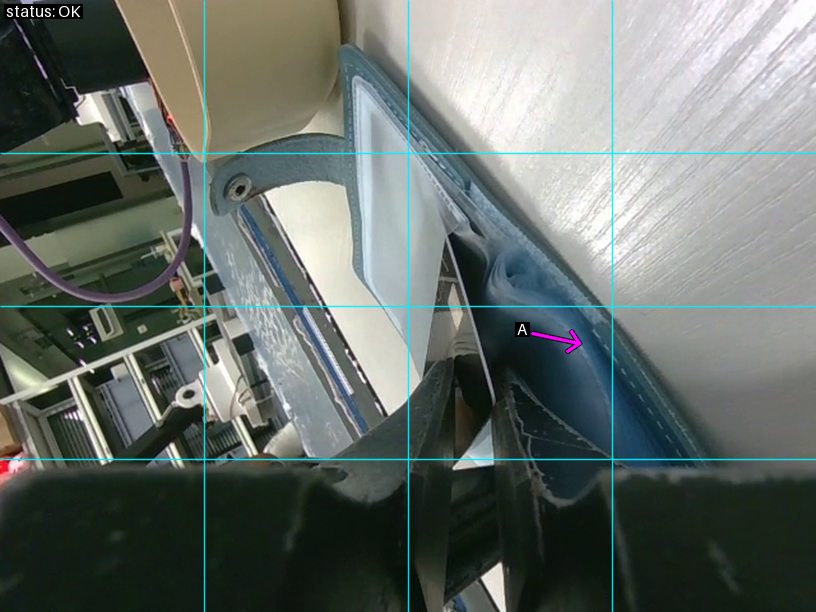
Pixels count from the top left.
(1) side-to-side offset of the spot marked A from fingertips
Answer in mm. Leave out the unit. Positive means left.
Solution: -21
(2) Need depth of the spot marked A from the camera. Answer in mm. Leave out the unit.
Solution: 109
